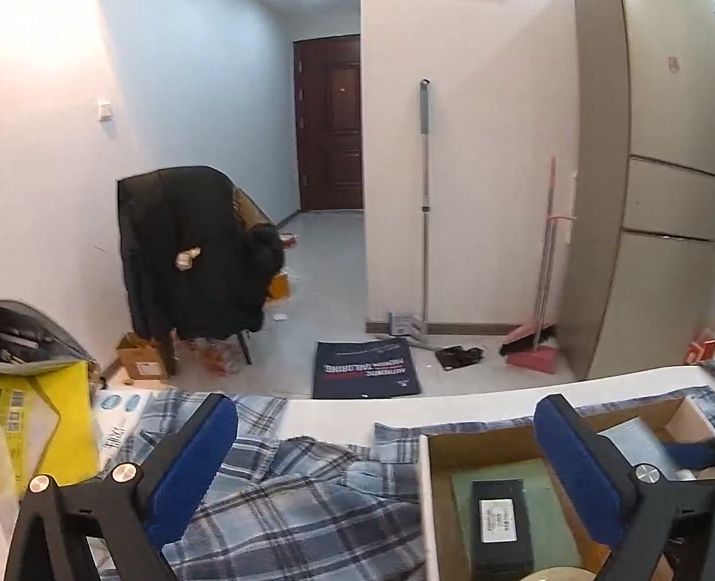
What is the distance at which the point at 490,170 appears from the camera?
137.1cm

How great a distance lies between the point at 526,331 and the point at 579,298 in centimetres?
27.3

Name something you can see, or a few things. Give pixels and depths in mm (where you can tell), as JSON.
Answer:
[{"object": "open cardboard box", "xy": [437, 510]}, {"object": "white label", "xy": [500, 531], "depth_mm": 157}, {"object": "coat", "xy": [182, 254], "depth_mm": 1173}, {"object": "yellow bag", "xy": [42, 423]}, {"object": "white table", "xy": [328, 412], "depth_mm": 306}, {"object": "plaid shirt", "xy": [293, 528], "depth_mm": 178}]

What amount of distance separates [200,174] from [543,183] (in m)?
1.373

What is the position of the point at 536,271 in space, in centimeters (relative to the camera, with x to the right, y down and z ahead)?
(81.8, -8.8, 149.7)

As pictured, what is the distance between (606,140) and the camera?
38.27 inches

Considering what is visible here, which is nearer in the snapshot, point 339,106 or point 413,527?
point 413,527

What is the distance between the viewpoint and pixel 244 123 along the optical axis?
108.68 inches

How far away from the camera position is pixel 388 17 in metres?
1.179

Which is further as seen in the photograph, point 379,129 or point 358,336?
point 358,336

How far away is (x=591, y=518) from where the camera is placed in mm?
59

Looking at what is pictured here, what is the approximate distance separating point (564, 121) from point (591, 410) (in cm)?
141.4

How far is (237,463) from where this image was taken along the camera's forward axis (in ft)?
0.749

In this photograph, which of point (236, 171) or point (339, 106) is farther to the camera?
point (339, 106)

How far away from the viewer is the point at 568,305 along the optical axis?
1.407 meters

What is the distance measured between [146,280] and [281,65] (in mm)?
3208

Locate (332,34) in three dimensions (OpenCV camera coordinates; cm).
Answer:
(-34.5, -291.4, 332.7)

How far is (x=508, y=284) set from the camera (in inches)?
61.07
